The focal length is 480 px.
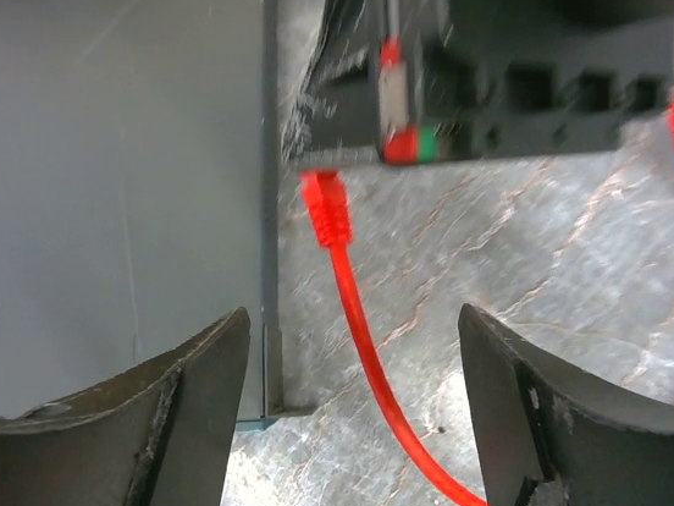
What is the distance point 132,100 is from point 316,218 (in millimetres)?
148

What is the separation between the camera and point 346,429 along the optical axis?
245 mm

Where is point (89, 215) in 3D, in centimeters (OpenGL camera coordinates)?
(-11.9, 1.8, -23.5)

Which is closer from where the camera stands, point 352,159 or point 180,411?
point 180,411

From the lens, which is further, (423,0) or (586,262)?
(586,262)

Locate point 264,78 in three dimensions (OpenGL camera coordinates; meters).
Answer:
(-0.037, 0.090, -0.250)

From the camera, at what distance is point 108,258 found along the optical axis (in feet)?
0.750

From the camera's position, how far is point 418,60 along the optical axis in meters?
0.073

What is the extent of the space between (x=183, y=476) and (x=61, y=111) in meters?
0.222

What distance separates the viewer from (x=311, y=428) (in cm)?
24.6

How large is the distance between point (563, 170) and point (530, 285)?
0.239ft

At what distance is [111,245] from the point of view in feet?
0.755

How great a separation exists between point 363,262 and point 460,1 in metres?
0.202

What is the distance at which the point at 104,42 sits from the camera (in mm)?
258

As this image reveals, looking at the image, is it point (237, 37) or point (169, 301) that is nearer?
point (169, 301)

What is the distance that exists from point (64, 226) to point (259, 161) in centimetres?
9.8

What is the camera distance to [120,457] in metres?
0.070

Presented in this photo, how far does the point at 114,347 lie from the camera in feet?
0.715

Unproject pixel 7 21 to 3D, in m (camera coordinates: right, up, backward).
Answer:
(-0.175, 0.123, -0.263)

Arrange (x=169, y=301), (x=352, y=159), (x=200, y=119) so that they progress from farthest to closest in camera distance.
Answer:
(x=200, y=119) → (x=169, y=301) → (x=352, y=159)

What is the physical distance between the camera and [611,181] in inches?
10.69

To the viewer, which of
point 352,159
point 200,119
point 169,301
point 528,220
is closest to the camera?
point 352,159

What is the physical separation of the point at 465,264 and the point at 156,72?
7.59 inches
